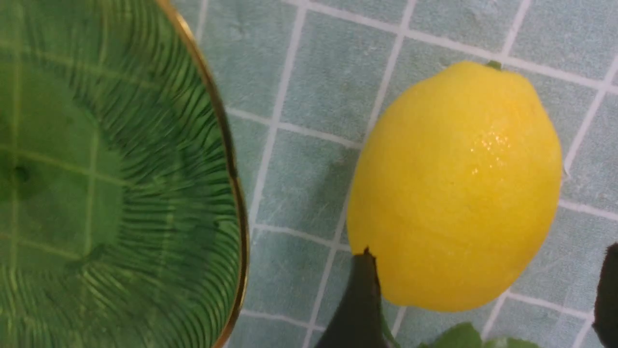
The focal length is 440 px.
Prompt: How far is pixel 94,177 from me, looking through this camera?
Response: approx. 215 mm

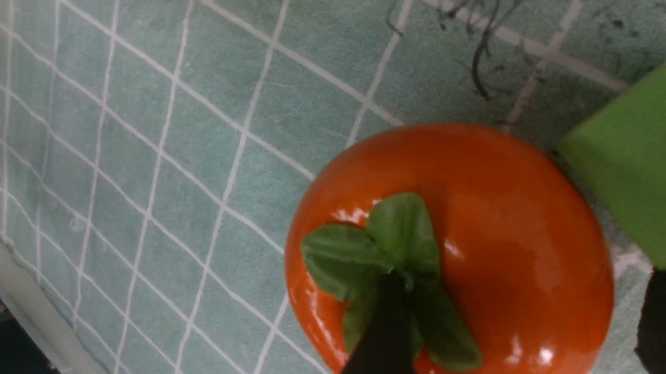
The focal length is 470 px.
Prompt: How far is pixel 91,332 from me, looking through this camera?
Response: approx. 336 mm

